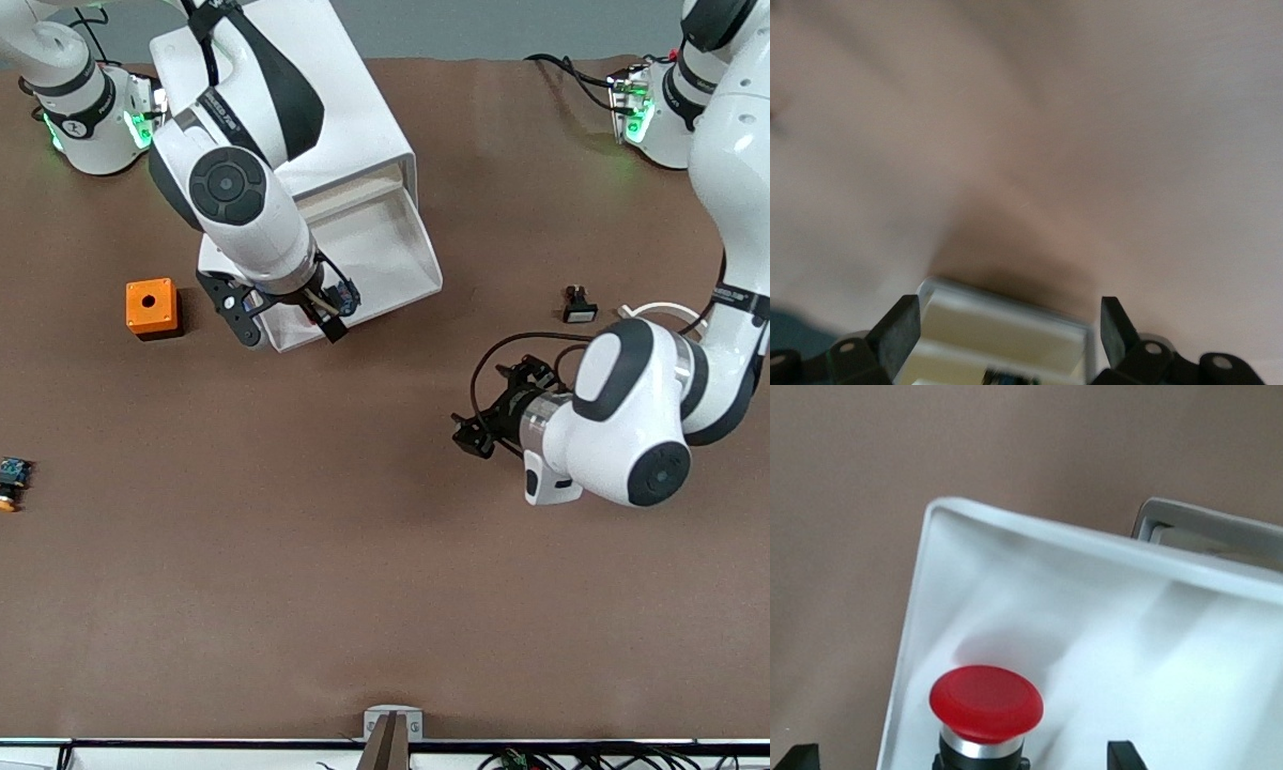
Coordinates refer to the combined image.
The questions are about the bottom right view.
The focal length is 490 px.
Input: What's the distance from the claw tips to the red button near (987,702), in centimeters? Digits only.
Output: 1.8
